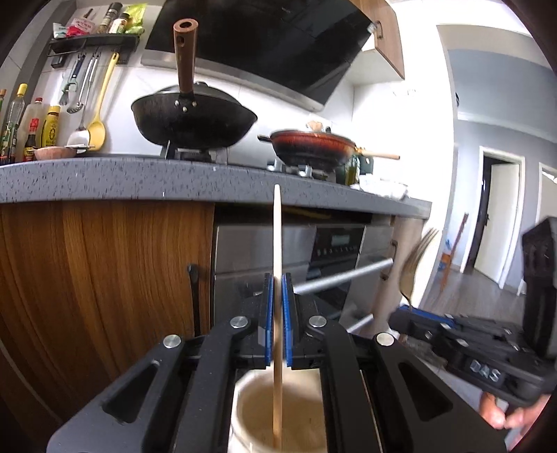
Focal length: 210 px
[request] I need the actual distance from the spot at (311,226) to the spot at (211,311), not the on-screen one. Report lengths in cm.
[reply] 23.8
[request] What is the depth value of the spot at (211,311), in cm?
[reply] 32.1
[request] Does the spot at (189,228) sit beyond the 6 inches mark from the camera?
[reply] Yep
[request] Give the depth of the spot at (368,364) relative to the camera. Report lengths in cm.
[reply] 6.1
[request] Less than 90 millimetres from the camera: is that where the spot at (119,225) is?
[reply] Nope
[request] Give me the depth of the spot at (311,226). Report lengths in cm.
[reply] 40.7
